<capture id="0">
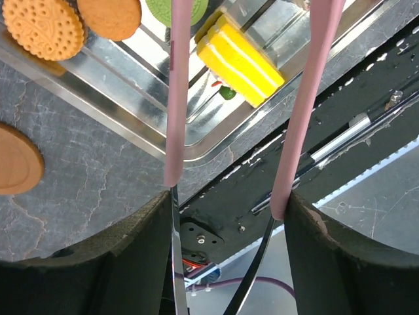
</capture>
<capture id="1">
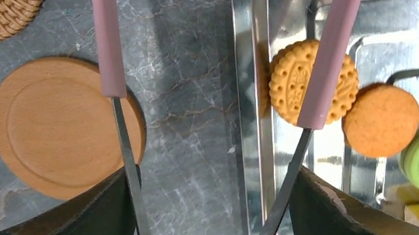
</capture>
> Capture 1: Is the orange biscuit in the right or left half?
Right
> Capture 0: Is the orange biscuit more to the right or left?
Left
